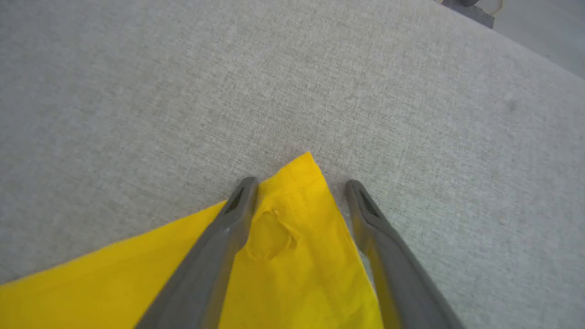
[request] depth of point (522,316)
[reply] about 9.6 cm
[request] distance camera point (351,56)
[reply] about 11.6 cm
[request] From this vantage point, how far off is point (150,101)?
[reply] about 10.1 cm
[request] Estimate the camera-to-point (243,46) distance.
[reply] about 11.1 cm
